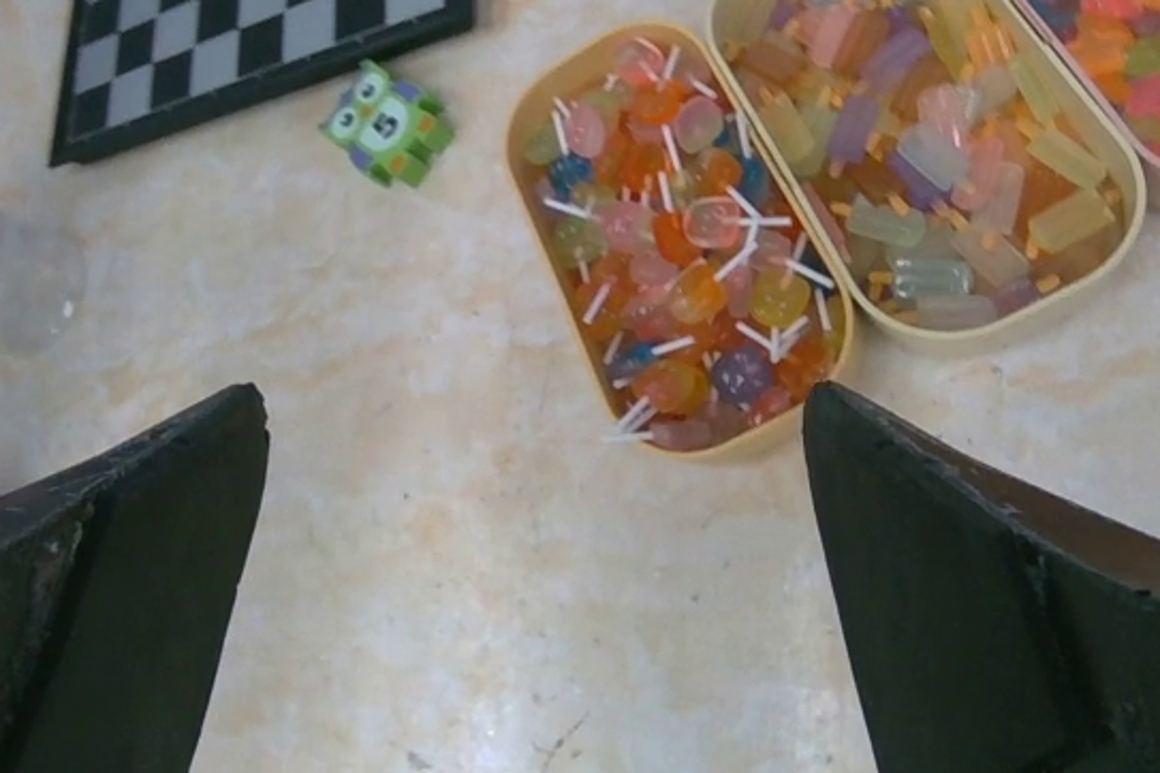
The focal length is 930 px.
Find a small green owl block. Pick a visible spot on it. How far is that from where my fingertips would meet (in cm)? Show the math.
Where the fingertips would meet: at (533, 401), depth ≈ 14.9 cm
Small green owl block: at (389, 127), depth ≈ 48.2 cm
Forward = object depth − fingertip depth = 48.2 − 14.9 = 33.3 cm
Right of the fingertips ≈ -8.4 cm
Down from the fingertips ≈ -9.7 cm
Distance = √(forward² + right² + down²) = √(33.3² + (-8.4)² + (-9.7)²) = 35.7 cm
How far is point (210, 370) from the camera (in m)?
0.51
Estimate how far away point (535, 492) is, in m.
0.41
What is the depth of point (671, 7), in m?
0.45
